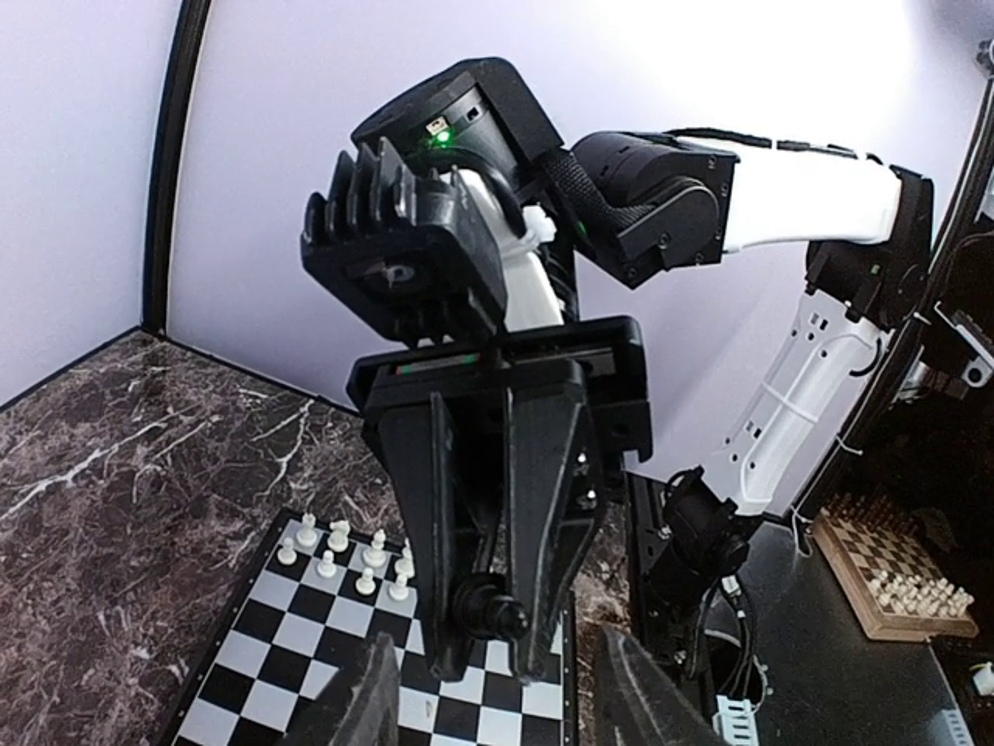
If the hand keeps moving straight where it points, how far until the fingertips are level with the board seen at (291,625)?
0.181 meters forward.

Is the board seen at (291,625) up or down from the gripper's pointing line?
Move the gripper down.

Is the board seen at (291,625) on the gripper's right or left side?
I'd say left.

